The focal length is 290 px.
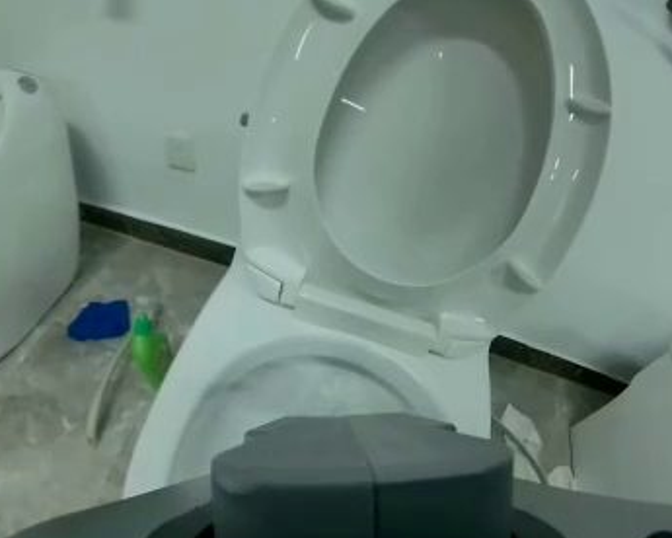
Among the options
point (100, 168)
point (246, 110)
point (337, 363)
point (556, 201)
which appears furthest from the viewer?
point (100, 168)

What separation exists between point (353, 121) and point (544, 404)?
1.042 meters

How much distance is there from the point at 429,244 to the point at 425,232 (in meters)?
0.015

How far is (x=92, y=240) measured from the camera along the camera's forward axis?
0.905 m

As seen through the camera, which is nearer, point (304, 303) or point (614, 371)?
point (304, 303)

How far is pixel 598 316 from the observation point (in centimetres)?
71.5

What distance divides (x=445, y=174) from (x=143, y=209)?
93.8 cm

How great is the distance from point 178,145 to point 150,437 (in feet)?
2.404

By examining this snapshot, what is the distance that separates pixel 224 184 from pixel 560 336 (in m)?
1.126

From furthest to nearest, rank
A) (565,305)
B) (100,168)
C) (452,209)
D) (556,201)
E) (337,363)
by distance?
(100,168) > (565,305) > (337,363) > (452,209) > (556,201)

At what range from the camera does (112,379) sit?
58.1cm

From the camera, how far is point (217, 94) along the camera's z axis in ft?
2.025

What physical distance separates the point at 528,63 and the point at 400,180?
7.12 inches

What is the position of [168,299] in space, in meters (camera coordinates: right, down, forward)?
(-0.494, 0.078, 0.801)

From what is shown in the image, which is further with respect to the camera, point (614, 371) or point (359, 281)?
point (614, 371)

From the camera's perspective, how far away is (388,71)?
27.5 cm

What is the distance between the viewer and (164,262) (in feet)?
2.974

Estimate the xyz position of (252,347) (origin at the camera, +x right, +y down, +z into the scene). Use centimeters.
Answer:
(-9.6, 8.8, 31.8)

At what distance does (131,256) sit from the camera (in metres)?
0.892

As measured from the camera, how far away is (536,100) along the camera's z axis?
239 mm

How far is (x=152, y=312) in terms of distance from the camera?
2.456ft

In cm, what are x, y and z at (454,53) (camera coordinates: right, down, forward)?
(11.8, -22.7, 26.3)

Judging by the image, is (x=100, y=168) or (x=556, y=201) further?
(x=100, y=168)
